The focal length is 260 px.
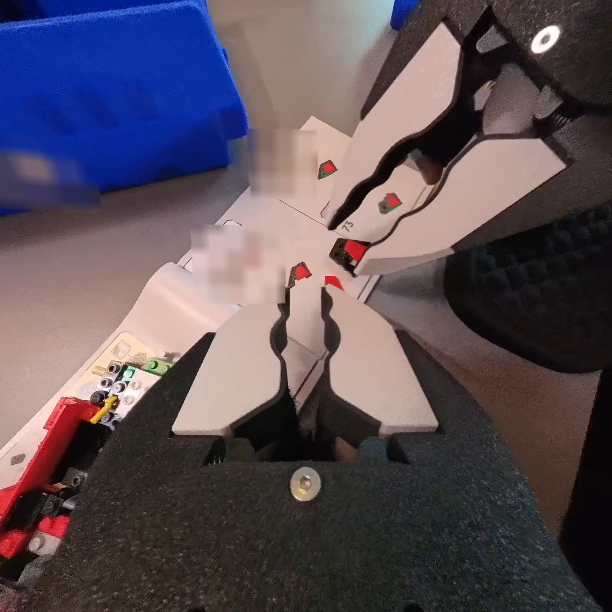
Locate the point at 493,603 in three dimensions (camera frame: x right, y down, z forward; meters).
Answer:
(0.027, 0.043, 0.037)

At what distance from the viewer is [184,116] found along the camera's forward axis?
0.531 feet

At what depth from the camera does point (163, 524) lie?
4.5 centimetres

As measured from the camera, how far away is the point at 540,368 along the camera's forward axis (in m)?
0.175

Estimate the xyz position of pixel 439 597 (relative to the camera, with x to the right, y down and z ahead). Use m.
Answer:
(0.019, 0.042, 0.037)

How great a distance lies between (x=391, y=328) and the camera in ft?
0.314

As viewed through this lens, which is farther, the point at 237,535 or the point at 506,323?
the point at 506,323

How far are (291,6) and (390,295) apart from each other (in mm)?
354

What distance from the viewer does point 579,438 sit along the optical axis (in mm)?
162

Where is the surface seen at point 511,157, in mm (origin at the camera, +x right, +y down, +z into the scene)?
(73, -53, 91)

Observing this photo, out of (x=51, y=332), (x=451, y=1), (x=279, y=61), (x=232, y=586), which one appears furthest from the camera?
(x=279, y=61)

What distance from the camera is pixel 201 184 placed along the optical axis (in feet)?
0.682

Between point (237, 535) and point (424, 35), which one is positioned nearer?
point (237, 535)

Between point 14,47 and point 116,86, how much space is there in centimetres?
3.6

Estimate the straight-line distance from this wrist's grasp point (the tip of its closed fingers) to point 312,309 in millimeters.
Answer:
37

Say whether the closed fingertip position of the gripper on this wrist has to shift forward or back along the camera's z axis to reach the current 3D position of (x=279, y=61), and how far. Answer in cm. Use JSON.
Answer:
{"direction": "forward", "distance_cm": 11.4}

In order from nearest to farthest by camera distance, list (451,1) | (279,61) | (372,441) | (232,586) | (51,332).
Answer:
(232,586) → (372,441) → (451,1) → (51,332) → (279,61)

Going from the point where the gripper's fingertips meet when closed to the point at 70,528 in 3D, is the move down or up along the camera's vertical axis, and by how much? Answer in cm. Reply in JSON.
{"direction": "down", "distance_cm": 5.0}

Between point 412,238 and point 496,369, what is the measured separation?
0.121m

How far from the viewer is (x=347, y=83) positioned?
25.3 centimetres

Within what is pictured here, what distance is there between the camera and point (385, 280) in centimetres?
19.0

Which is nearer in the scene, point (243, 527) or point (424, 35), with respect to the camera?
point (243, 527)

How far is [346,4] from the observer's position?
0.294m

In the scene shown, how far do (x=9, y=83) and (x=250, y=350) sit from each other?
0.173 m

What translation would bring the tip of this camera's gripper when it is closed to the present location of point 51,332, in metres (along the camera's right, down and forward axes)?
(-0.164, 0.026, 0.022)

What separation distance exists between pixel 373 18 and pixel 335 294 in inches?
14.47

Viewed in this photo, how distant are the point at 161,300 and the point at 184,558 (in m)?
0.156
